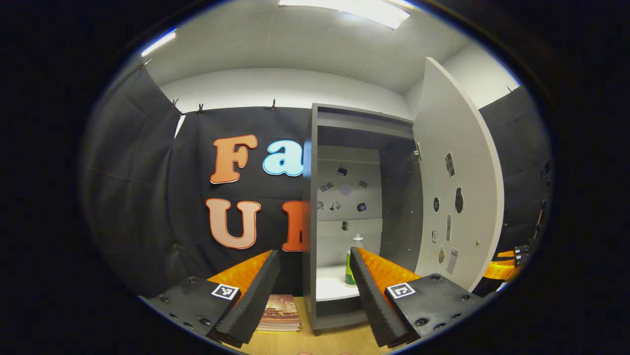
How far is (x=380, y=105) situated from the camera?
159.0 centimetres

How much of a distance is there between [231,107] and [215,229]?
2.834 feet

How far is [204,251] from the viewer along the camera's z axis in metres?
0.646

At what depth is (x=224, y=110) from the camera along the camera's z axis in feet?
2.751

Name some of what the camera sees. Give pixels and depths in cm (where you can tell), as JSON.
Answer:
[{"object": "small bottle", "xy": [349, 274]}, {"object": "grey cabinet", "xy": [308, 222]}, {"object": "white shelf", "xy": [330, 288], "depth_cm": 38.1}, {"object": "wooden table", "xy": [344, 343]}]

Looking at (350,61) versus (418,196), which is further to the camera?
(350,61)

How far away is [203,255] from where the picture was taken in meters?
0.643

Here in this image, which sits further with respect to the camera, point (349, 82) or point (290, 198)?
point (349, 82)

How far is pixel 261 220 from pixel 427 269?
724mm

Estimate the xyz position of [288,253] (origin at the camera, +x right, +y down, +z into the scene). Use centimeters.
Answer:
(-12.7, 41.7, 68.9)

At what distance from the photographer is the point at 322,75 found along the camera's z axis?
1515mm

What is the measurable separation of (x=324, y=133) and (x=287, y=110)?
1.922 feet

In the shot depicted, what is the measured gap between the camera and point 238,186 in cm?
72.8

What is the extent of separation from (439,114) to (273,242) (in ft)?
2.901

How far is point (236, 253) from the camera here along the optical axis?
665 millimetres

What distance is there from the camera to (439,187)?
332mm

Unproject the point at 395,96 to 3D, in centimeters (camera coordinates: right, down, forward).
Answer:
(112.6, -128.9, 167.5)

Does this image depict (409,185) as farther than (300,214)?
No
